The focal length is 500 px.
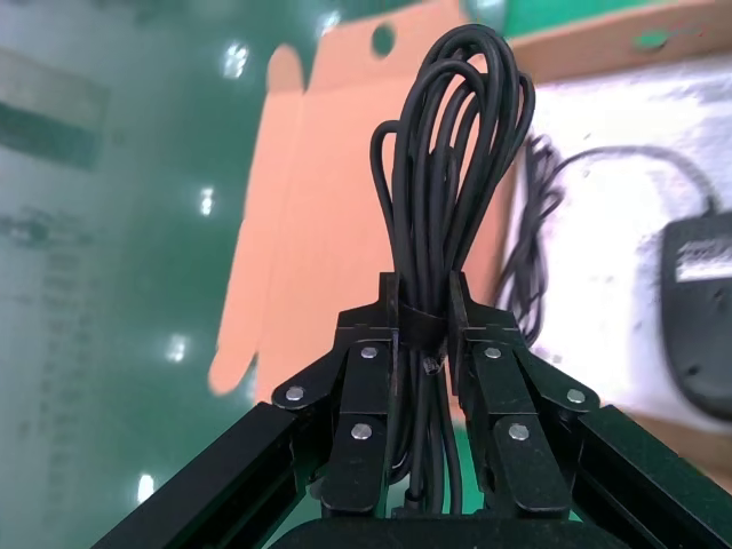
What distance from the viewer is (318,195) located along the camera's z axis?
17.41 inches

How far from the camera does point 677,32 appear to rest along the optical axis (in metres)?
0.267

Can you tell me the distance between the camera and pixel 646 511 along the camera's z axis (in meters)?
0.085

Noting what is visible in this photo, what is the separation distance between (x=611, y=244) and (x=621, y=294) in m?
0.031

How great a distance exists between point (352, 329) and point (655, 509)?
0.080 meters

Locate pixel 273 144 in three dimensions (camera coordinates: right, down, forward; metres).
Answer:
(-0.090, -0.128, 0.499)

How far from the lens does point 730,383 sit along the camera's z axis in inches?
8.78

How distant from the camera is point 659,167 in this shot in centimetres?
27.3

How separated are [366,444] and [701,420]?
234 millimetres

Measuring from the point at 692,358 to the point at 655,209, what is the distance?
8.6cm

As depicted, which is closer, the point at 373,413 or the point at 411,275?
the point at 373,413

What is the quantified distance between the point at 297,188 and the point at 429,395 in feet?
1.102

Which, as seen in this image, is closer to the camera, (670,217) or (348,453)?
(348,453)

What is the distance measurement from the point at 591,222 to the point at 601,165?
3.6 centimetres

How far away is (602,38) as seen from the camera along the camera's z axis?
11.40 inches

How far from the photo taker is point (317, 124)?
0.461 meters

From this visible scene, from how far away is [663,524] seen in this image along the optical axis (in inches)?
3.21

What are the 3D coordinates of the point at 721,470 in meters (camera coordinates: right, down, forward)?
(0.177, 0.098, 0.235)

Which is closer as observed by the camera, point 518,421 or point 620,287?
point 518,421

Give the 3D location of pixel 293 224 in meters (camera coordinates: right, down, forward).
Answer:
(-0.065, -0.045, 0.456)

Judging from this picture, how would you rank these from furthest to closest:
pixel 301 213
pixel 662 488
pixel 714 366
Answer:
pixel 301 213
pixel 714 366
pixel 662 488

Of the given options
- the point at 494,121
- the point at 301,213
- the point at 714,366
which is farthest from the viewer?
the point at 301,213

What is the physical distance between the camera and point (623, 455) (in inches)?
3.50
